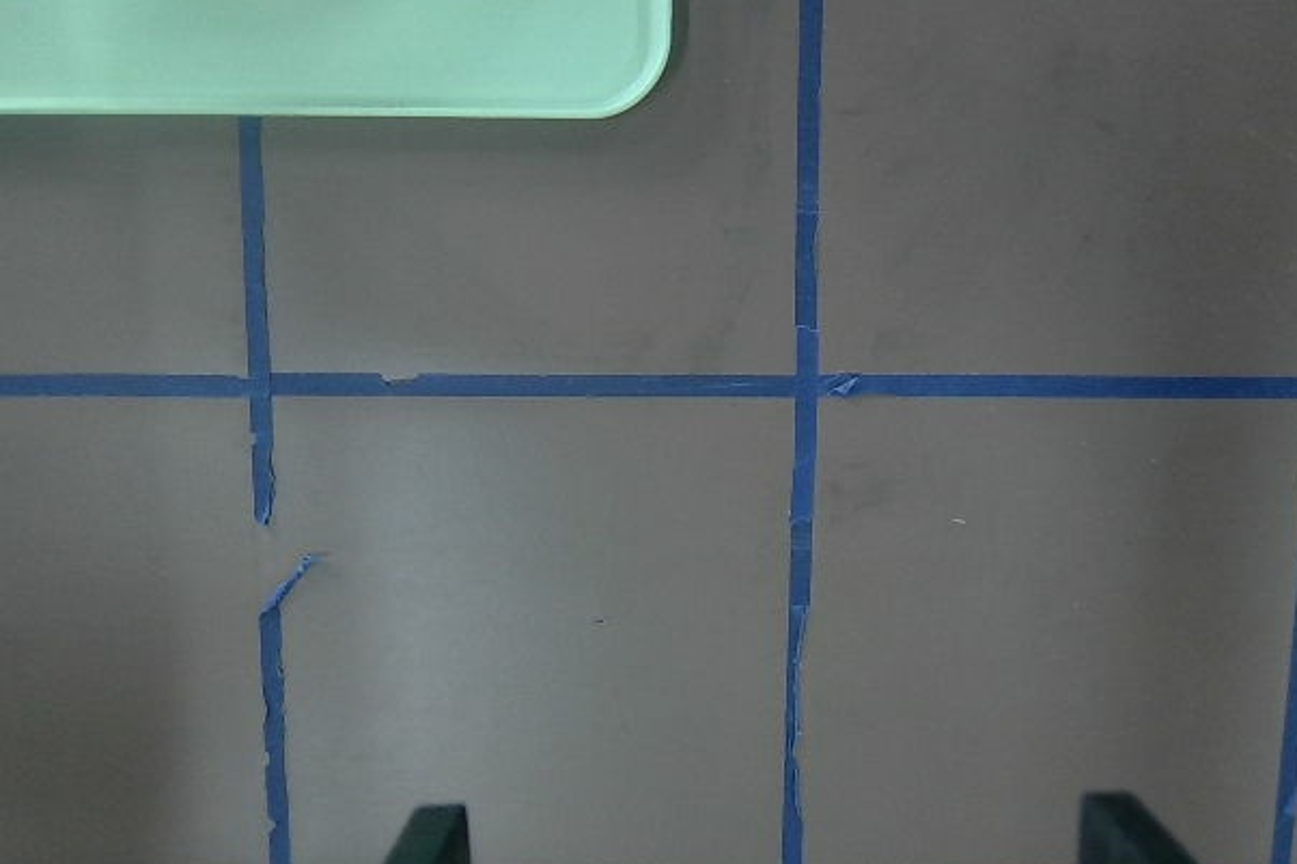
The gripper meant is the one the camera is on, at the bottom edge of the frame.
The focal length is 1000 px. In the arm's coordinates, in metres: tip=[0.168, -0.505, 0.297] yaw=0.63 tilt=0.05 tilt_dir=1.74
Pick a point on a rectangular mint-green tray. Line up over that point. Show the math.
Rectangular mint-green tray: at (462, 29)
Going straight down, the gripper lands at: (713, 550)
Gap right in the picture ~ -0.101 m
Gap up in the picture ~ 0.226 m
Picture right, in the arm's axes = (cos(yaw), sin(yaw)) = (cos(0.63), sin(0.63)) = (0.808, 0.589)
Picture up, in the arm's axes = (-sin(yaw), cos(yaw)) = (-0.589, 0.808)
Move = gap right * picture right + gap up * picture up = -0.101 * (0.808, 0.589) + 0.226 * (-0.589, 0.808) = (-0.215, 0.123) m
Goal = tip + move = (0.168, -0.505) + (-0.215, 0.123) = (-0.047, -0.382) m
Distance to move = sqrt((-0.215)**2 + 0.123**2) = 0.248 m
Lined up already (within 0.02 m)? 0.248 >= 0.02, so no
